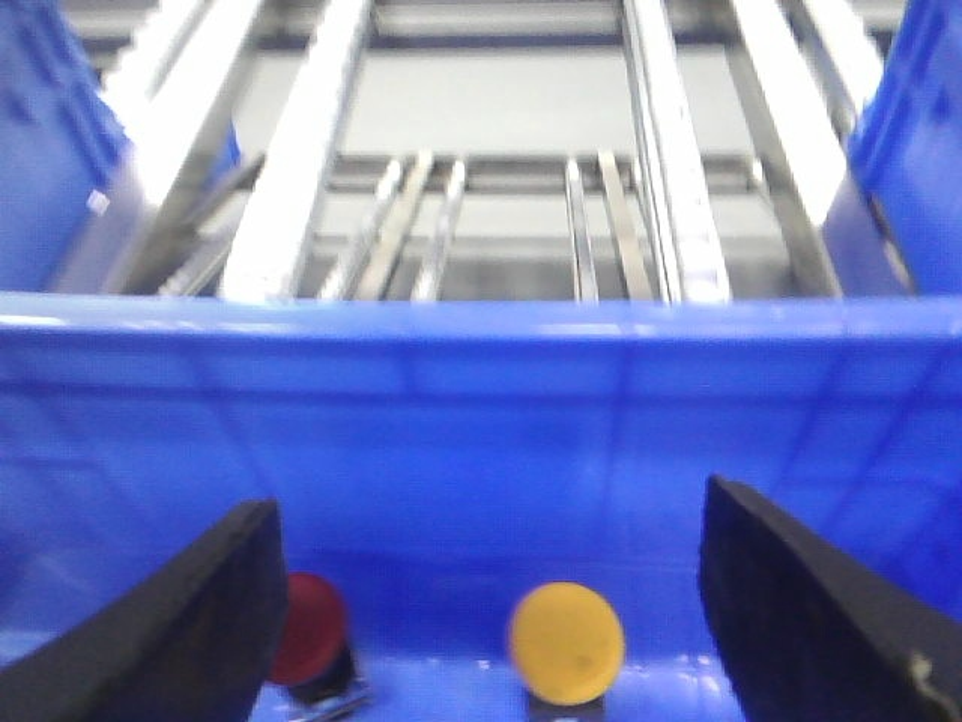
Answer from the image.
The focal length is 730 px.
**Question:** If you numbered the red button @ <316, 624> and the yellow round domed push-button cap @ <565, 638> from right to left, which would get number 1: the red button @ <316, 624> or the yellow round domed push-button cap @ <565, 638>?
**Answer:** The yellow round domed push-button cap

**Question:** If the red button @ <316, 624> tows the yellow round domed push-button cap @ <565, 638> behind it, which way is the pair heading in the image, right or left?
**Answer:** Left

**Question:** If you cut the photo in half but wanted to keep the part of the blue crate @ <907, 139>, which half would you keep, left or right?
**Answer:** Right

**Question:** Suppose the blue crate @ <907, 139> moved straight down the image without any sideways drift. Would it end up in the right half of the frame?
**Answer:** Yes

